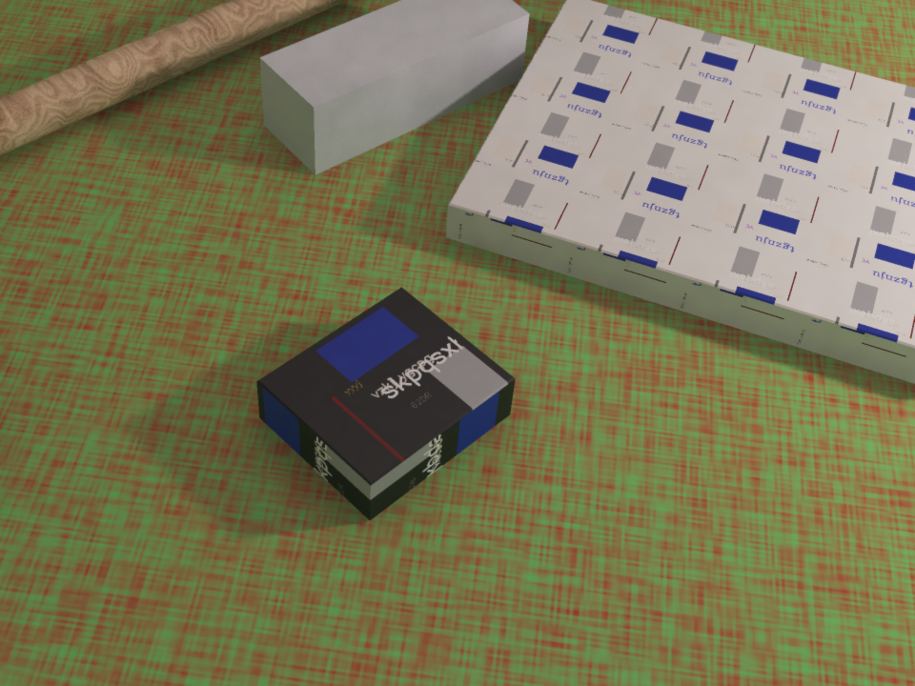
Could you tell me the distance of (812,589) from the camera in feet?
1.728

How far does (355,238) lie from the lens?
64.0cm

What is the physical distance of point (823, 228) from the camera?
2.070 feet

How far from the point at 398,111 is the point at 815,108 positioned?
21.5cm

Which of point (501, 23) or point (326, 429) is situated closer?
point (326, 429)

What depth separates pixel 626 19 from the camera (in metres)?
0.732

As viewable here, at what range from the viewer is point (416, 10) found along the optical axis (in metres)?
0.691

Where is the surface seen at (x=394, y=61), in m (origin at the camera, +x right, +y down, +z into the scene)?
(-0.031, -0.139, 0.662)

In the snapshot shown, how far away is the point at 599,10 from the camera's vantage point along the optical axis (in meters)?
0.736

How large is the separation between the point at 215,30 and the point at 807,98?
31.2 cm

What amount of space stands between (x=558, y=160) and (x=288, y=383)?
0.190m

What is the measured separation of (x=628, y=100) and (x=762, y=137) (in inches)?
2.75

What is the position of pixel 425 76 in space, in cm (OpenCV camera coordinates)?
(-1.6, -13.4, 67.4)

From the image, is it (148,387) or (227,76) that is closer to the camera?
(148,387)

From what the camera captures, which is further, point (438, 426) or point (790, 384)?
point (790, 384)

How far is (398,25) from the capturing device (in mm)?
682

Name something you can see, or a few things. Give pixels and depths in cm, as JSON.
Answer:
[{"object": "box", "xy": [385, 401], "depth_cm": 54.2}]

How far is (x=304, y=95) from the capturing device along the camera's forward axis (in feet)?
2.101
